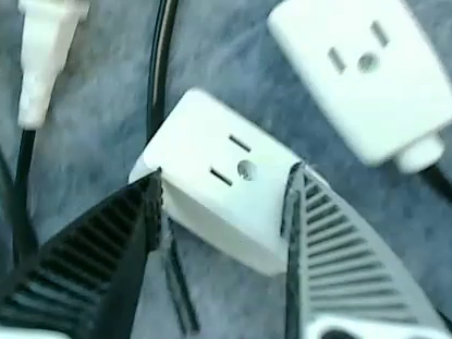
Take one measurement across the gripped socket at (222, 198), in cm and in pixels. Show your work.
True size ≈ 3.6 cm
Edge pixels: (197, 235), (267, 133)
Size in the image = √((267 − 197)² + (235 − 133)²) = 124 px
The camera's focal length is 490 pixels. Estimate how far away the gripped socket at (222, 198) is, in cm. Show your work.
Depth = focal length × true size ÷ size in the image = 490 × 3.6 ÷ 124 = 14.2 cm
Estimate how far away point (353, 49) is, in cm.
12.3
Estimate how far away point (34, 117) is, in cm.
14.6
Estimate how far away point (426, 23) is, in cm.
13.5
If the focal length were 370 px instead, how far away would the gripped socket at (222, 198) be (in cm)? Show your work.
Depth = focal length × true size ÷ size in the image = 370 × 3.6 ÷ 124 = 10.7 cm
